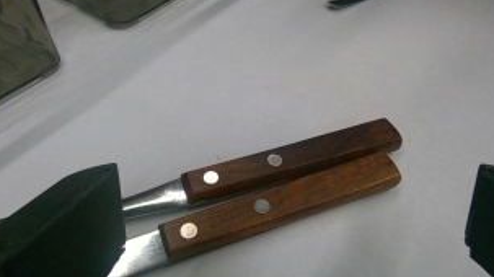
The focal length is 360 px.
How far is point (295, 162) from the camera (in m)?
0.146
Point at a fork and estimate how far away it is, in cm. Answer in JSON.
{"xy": [225, 180], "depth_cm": 13.8}
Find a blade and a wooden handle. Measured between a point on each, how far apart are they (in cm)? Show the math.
Blade: pixel (144, 256), depth: about 12.2 cm
Wooden handle: pixel (271, 207), depth: about 13.3 cm
Difference across the image: about 4.7 cm
Depth difference = 13.3 - 12.2 = 1.1 cm
Straight-line distance = sqrt(difference across the image^2 + depth difference^2) = sqrt(4.7^2 + 1.1^2) = 4.8 cm
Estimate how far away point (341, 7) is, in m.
0.242
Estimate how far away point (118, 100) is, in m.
0.170
